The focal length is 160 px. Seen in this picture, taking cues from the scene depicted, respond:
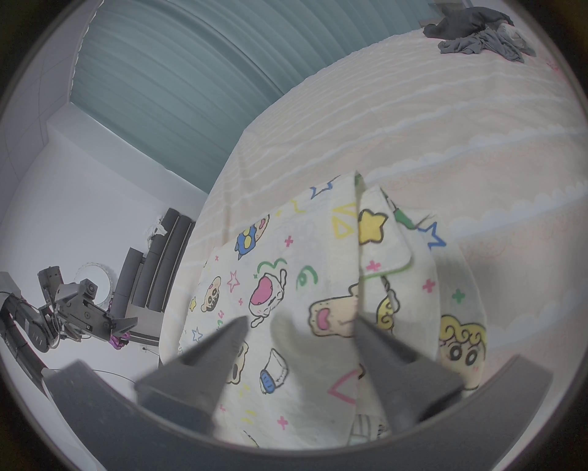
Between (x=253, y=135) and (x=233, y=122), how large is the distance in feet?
3.057

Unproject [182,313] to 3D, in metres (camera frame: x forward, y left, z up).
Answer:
(0.321, 0.278, -0.193)

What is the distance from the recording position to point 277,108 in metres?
0.684

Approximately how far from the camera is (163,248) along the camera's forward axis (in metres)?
1.499

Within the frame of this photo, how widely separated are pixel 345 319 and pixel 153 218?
2.295 meters

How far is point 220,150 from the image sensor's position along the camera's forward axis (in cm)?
156.8

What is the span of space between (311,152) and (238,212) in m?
0.191

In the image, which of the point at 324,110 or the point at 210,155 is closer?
the point at 324,110

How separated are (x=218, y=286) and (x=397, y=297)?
18.4 cm

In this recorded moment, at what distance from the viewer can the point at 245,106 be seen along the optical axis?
3.713 feet

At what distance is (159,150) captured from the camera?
1404 mm

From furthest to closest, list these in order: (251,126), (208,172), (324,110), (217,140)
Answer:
(208,172), (217,140), (251,126), (324,110)

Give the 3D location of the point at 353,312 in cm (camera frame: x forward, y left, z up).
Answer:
(7.5, -3.1, -4.0)

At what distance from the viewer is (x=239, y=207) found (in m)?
0.338

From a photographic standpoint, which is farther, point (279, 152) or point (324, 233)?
point (279, 152)

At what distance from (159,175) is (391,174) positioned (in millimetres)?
2397

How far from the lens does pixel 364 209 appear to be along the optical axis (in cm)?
8.3

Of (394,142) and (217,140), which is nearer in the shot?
(394,142)

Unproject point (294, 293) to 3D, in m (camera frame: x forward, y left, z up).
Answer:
(0.100, -0.001, -0.038)

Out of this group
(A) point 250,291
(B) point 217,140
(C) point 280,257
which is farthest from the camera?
(B) point 217,140

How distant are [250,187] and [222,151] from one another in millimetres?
1647

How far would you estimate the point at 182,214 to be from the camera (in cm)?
177.8

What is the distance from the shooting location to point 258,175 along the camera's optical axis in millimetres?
352
